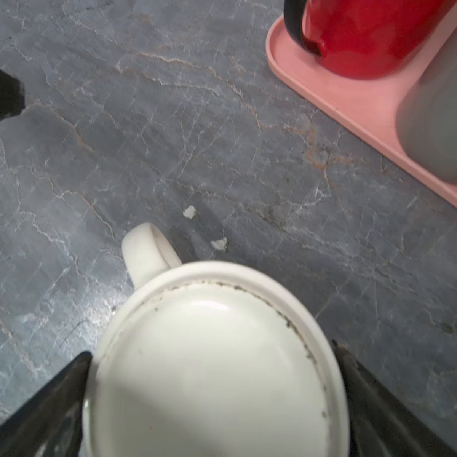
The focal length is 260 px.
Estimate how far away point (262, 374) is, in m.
0.07
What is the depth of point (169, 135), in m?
0.20
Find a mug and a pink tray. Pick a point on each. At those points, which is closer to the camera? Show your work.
Mug: pixel (214, 373), depth ≈ 7.6 cm
Pink tray: pixel (362, 103), depth ≈ 18.3 cm
Comparison: 7.6 < 18.3
Closer to the camera: mug
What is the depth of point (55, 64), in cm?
23.3
